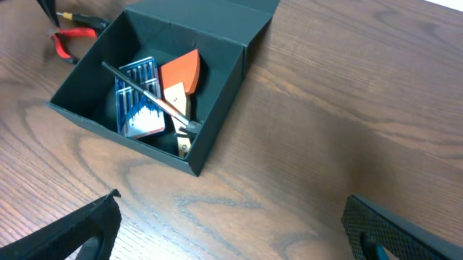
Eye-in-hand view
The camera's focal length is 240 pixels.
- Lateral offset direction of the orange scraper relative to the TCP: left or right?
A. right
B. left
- B
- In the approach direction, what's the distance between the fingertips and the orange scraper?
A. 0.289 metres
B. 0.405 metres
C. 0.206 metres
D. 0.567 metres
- A
